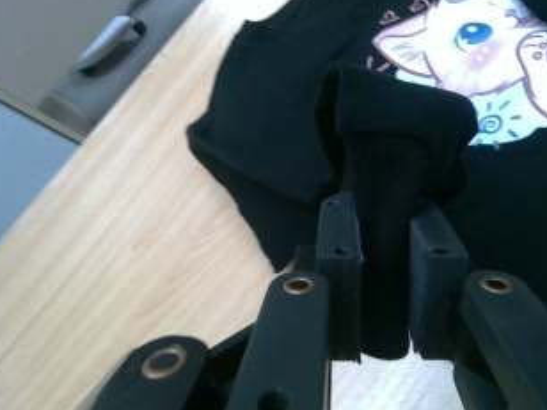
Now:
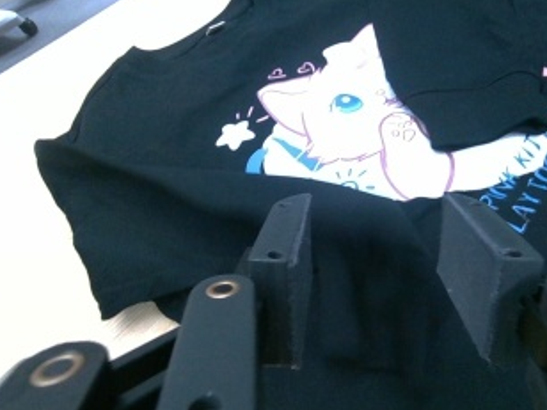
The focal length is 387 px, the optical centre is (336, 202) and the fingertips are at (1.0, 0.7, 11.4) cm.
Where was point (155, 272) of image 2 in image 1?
[307, 227]
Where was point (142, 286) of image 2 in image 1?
[299, 240]
